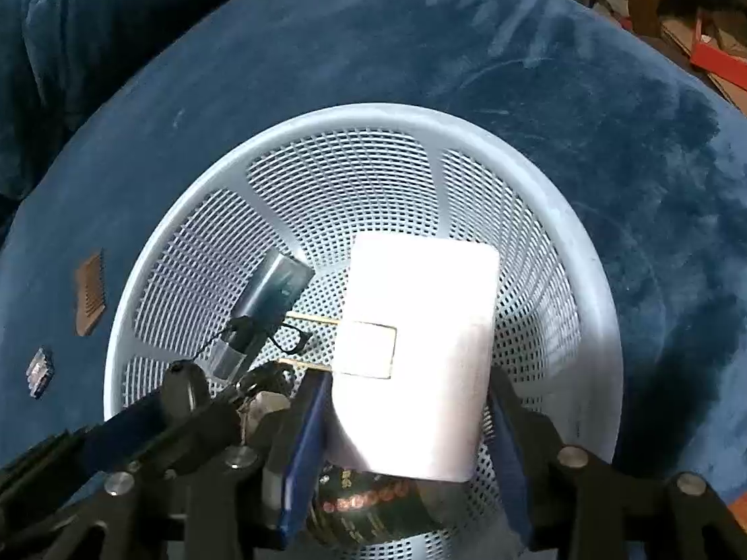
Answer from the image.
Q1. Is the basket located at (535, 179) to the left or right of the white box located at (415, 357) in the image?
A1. right

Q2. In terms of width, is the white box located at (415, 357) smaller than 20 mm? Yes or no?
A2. No.

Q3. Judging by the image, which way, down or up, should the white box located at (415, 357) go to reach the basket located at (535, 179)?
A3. up

